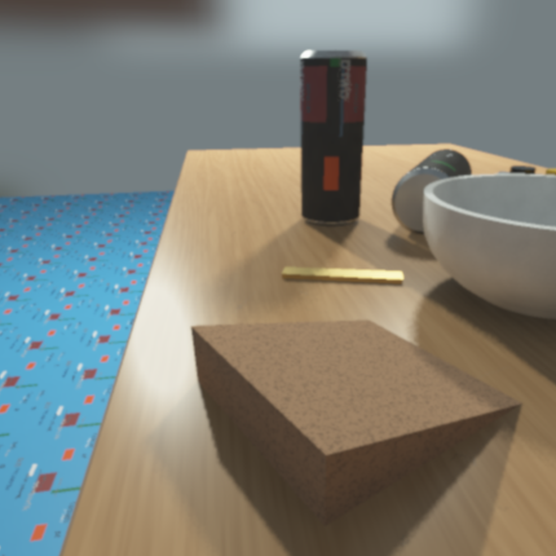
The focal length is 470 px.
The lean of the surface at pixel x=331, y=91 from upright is 0 degrees.
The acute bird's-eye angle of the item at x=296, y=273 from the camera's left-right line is 11 degrees.
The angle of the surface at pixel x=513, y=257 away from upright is 9 degrees.
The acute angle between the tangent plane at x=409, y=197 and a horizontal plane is 90 degrees.
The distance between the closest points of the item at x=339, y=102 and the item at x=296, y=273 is 10.6 centimetres.
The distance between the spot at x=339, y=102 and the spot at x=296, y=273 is 15.3 centimetres.
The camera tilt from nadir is 68 degrees.
